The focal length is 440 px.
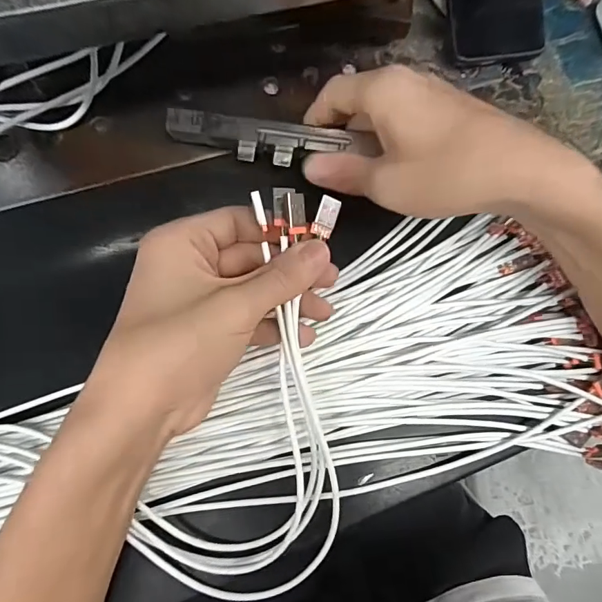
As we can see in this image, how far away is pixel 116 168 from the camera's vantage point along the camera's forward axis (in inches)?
11.85

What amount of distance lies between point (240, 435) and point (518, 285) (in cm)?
20.6

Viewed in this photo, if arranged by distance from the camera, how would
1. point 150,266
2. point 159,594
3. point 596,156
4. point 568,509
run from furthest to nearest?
point 568,509, point 596,156, point 159,594, point 150,266

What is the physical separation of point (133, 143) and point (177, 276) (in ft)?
0.484

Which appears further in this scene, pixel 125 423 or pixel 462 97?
pixel 462 97

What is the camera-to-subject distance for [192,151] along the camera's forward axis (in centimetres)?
30.5

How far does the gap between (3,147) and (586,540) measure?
1.028 metres

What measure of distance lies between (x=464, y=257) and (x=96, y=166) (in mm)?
247

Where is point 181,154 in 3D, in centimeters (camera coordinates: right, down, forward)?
(-7.8, -9.5, 30.4)

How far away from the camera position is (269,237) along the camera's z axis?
0.243 meters

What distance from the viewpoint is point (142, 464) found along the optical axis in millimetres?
207

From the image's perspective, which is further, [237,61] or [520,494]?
[520,494]

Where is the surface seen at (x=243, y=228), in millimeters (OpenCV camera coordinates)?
(-30, -38, 243)

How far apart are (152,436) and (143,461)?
0.013 meters

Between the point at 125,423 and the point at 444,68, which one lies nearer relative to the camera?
the point at 125,423

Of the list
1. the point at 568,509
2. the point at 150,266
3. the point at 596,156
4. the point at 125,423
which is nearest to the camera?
the point at 125,423

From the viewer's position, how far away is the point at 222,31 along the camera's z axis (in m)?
0.326

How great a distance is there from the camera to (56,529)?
191 millimetres

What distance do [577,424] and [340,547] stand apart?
0.276 meters

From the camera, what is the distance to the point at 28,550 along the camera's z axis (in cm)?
19.0

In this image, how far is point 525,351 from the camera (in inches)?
11.03

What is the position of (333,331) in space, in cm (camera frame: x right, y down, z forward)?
(2.1, 2.0, 27.2)

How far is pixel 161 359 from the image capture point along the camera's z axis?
0.188 meters
